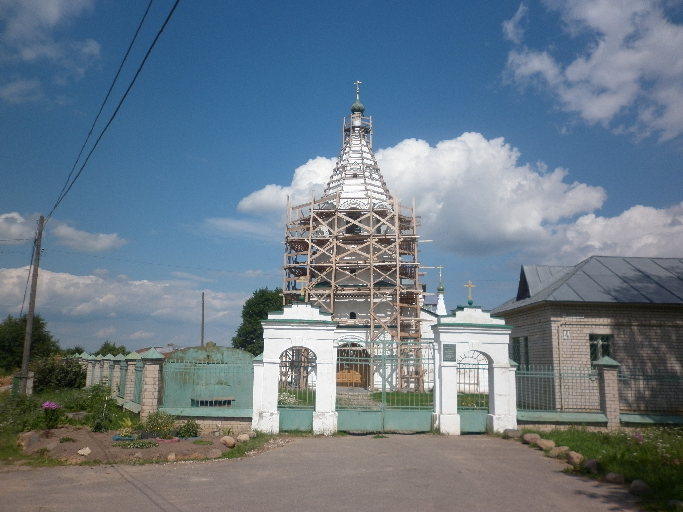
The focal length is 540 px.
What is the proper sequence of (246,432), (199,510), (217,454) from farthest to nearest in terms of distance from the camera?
(246,432) → (217,454) → (199,510)

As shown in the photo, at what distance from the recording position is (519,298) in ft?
64.0

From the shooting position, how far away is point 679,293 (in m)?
16.1

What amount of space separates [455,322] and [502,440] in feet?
8.87

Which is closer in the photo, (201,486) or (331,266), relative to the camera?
(201,486)

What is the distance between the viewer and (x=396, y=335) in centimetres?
2477

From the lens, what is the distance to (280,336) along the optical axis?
476 inches

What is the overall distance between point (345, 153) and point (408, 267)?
8323 millimetres

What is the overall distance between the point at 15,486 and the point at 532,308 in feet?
46.5

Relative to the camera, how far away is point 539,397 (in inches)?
582

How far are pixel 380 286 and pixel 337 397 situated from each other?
39.7 ft

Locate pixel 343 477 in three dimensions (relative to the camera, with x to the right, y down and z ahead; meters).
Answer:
(0.04, 3.37, 8.18)

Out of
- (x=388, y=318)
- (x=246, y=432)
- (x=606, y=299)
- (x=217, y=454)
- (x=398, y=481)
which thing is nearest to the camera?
(x=398, y=481)

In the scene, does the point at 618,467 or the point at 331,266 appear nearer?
the point at 618,467

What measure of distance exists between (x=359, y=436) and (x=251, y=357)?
3.56 meters

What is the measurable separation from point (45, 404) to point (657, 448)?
1197 cm

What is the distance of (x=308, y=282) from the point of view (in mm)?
26156

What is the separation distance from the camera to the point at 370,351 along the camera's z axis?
76.4 feet

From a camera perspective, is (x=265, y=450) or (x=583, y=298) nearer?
(x=265, y=450)

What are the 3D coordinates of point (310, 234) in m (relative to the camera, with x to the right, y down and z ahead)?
(-1.55, -1.09, 27.02)

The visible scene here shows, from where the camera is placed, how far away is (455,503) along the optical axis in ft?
22.6

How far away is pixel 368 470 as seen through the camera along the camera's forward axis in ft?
28.3

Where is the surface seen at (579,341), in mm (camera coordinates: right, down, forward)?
(6894, 2483, 15602)
